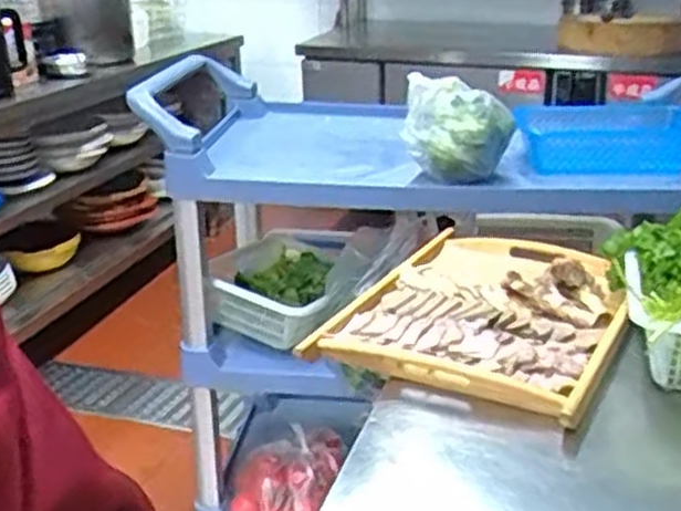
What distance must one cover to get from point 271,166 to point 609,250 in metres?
0.79

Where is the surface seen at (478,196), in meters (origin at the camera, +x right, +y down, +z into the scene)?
(0.222, -0.095, 1.377)

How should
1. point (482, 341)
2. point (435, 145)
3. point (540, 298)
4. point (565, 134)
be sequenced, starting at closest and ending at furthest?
point (482, 341)
point (540, 298)
point (435, 145)
point (565, 134)

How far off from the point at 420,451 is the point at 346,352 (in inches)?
6.82

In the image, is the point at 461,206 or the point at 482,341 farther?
the point at 461,206

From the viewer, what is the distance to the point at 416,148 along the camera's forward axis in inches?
55.90

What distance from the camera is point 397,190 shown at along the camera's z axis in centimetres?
145.3

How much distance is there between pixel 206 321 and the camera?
1521 millimetres

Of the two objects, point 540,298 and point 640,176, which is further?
point 640,176

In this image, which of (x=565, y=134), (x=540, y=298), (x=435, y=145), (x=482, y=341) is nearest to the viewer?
(x=482, y=341)

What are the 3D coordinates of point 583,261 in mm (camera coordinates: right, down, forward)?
(303, 8, 1062)

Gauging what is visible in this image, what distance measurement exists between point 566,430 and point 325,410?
39.81 inches

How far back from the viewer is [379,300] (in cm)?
104.0

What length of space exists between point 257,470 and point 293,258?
42.5cm

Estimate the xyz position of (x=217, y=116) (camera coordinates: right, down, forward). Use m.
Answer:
(-0.248, -0.280, 1.746)

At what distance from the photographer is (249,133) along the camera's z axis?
1.77m

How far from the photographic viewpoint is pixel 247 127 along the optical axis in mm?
1781

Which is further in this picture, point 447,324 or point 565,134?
point 565,134

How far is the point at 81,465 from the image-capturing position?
316mm

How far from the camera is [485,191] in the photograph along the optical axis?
4.438 ft

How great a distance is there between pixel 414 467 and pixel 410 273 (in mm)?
396

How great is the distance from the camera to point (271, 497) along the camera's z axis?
5.183 feet

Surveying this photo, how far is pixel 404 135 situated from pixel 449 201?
14.1cm
